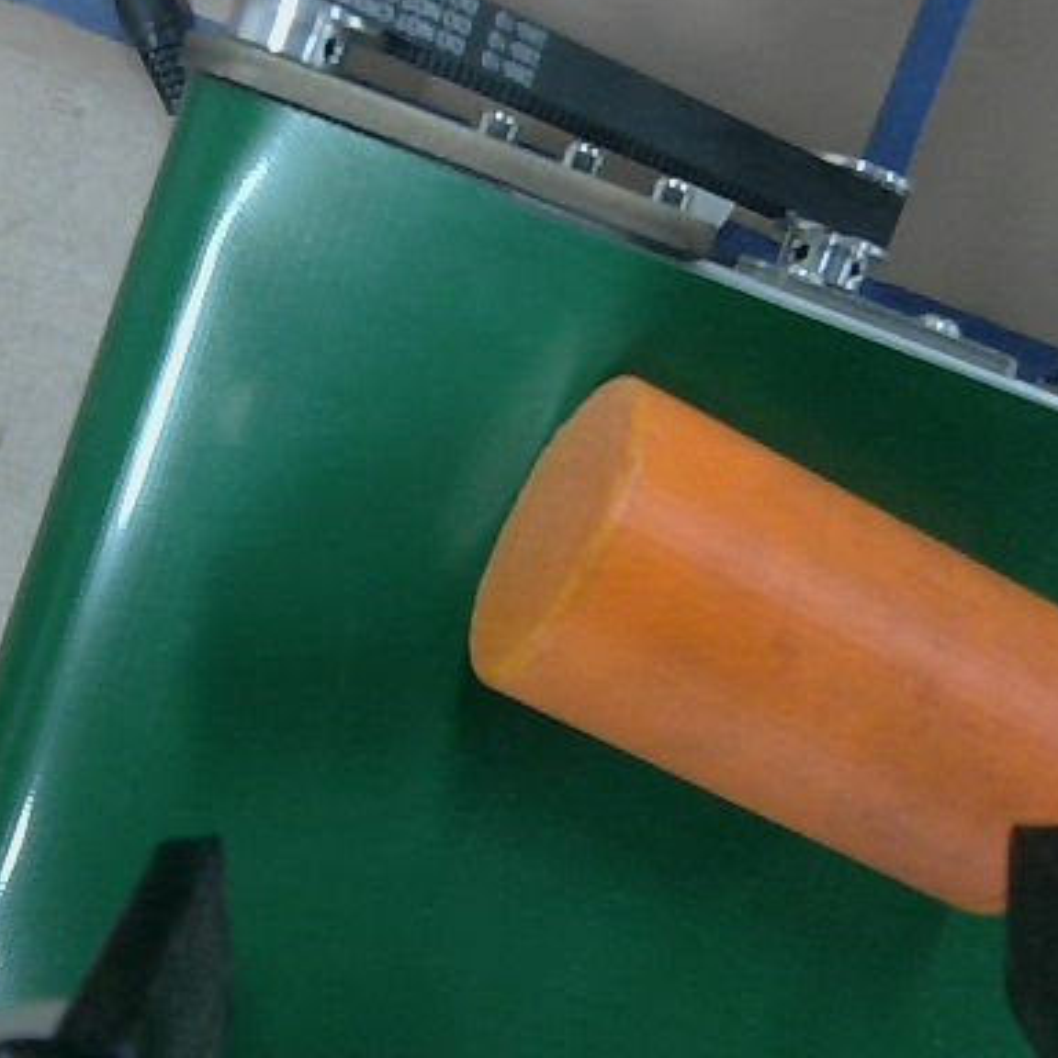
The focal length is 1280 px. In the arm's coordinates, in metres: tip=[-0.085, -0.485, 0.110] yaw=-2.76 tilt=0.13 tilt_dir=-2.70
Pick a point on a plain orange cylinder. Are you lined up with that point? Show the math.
Plain orange cylinder: at (698, 602)
Going straight down, the gripper lands at: (557, 746)
Gap right in the picture ≈ 0.012 m
Gap up in the picture ≈ 0.032 m
Picture right, in the arm's axes = (cos(yaw), sin(yaw)) = (cos(-2.76), sin(-2.76)) = (-0.928, -0.372)
Picture up, in the arm's axes = (-sin(yaw), cos(yaw)) = (0.372, -0.928)
Move = gap right × picture right + gap up × picture up = 0.012 × (-0.928, -0.372) + 0.032 × (0.372, -0.928) = (0.001, -0.034) m
Goal = tip + move = (-0.085, -0.485) + (0.001, -0.034) = (-0.084, -0.519) m
Distance to move = √(0.001² + (-0.034)²) = 0.034 m
Lined up (within 0.02 m)? 0.034 ≥ 0.02, so no
